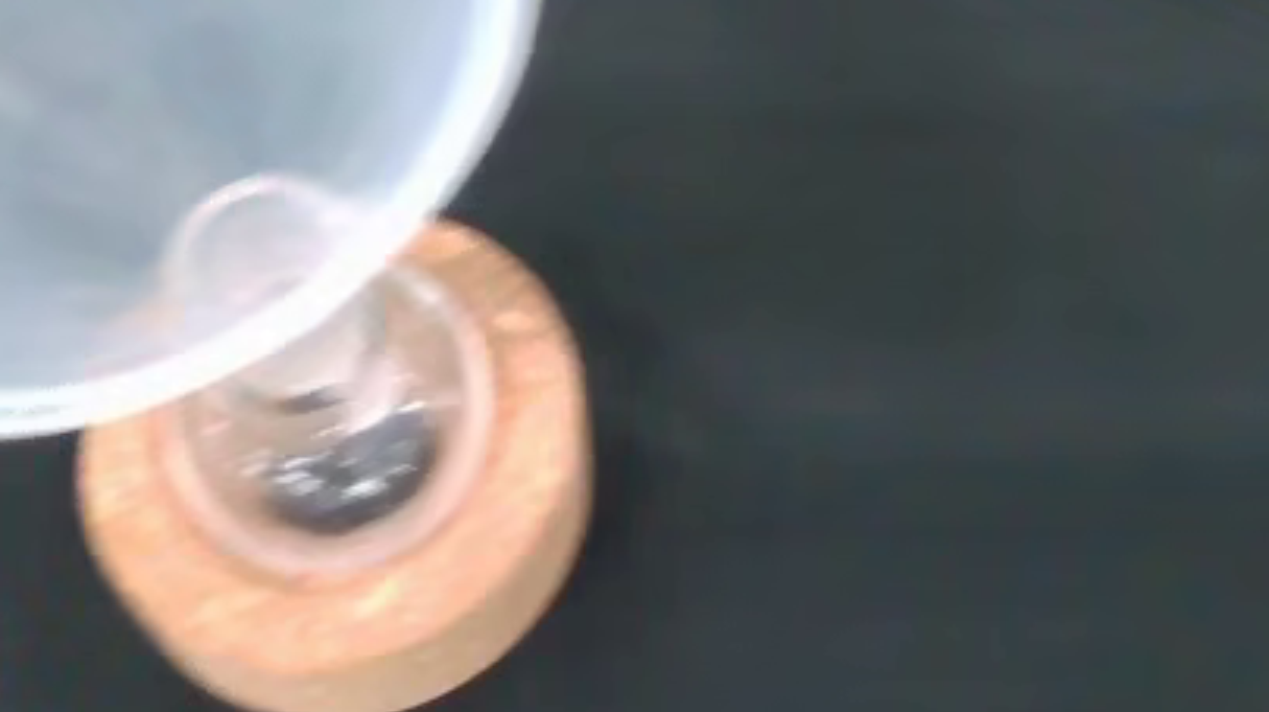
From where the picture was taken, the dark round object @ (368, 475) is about 30.8 centimetres away.
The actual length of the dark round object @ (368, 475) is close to 2.7 centimetres.
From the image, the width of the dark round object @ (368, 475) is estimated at 1.4 centimetres.
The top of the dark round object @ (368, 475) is 3.0 centimetres above the work surface.
